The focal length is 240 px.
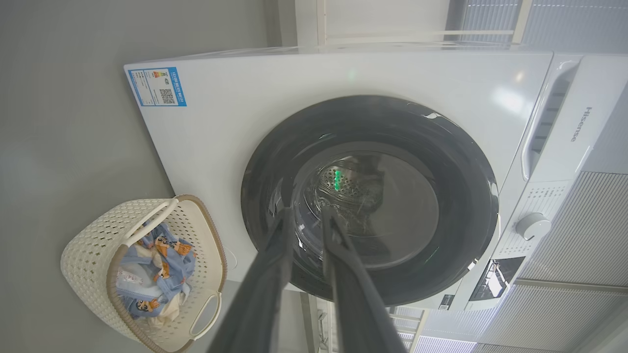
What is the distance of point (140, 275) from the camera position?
1.313 ft

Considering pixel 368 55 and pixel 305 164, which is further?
pixel 305 164

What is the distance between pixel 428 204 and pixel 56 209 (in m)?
0.598

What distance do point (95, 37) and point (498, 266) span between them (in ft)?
2.787

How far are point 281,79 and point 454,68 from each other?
0.790 feet

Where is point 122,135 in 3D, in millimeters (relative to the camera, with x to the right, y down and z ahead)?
(-346, -67, 437)

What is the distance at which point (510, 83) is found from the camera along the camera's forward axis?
317 millimetres

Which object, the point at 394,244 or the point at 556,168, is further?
the point at 394,244

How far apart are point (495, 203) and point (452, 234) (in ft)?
0.310

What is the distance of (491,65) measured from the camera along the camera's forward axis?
1.022 feet

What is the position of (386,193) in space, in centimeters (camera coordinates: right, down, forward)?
(14.8, 4.5, 49.0)

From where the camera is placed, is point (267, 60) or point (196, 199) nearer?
point (267, 60)

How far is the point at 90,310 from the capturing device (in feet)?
1.270

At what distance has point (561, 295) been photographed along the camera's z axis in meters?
1.474

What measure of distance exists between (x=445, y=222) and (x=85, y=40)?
26.47 inches

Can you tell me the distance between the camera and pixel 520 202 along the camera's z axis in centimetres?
40.9

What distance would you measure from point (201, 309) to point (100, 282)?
24.4 cm

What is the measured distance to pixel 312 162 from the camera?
419 millimetres

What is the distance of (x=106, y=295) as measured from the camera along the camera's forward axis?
31.6cm

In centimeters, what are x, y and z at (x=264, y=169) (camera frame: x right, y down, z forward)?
(-8.3, -0.2, 42.0)

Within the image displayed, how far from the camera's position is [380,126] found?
0.361m
